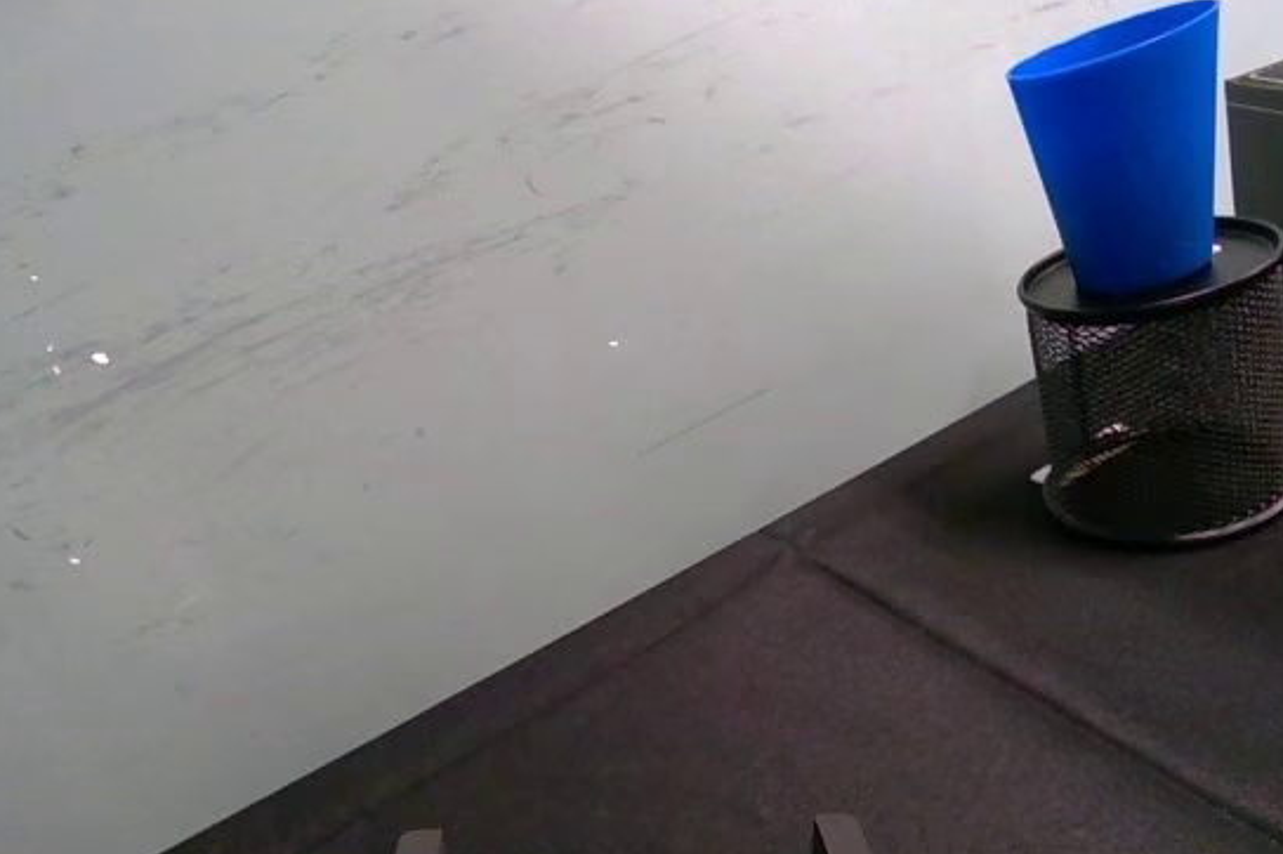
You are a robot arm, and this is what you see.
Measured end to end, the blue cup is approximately 9.4 centimeters.
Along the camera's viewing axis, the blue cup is 29.1 centimeters out.
